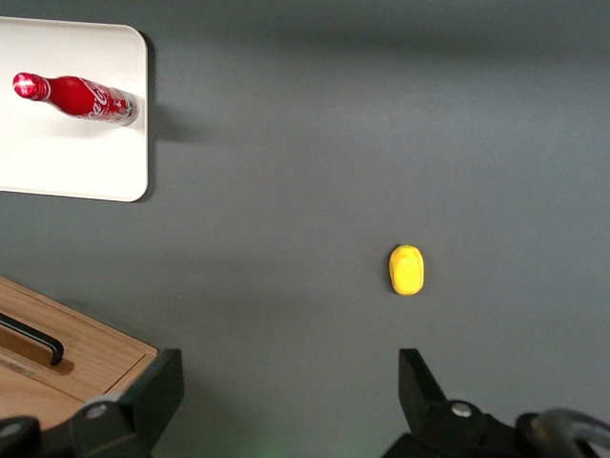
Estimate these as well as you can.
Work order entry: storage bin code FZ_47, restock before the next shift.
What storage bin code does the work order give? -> FZ_47
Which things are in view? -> A red bottle, a white tray, a yellow object, a wooden piece with a black handle, and black gripper fingers.
Can you tell how far pixel (462, 240) is from the camera? [cm] Round it. -> 58 cm
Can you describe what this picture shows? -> A robot's black gripper is over a grey surface with a small yellow object, a red bottle on a white tray, and part of a wooden piece with a black handle.
Let me check the distance from the tray at (68, 157) to the coke bottle at (82, 97). [cm] Round it. -> 19 cm
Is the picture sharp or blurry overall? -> Mostly sharp
